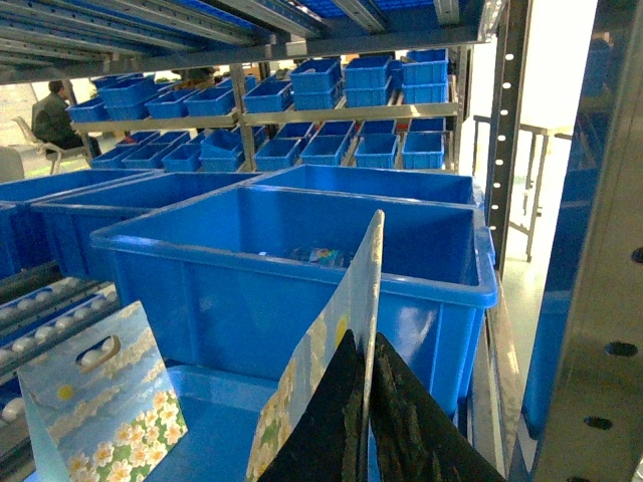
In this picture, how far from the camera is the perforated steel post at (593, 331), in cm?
It's about 19 centimetres away.

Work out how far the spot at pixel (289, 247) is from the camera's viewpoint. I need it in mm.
About 803 millimetres.

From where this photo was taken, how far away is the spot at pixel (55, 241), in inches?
Its depth is about 34 inches.

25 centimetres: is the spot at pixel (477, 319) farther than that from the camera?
Yes.

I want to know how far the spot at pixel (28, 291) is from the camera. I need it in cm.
Roughly 84 centimetres from the viewpoint.

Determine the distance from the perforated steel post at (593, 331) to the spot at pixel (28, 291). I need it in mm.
Just about 998 millimetres.

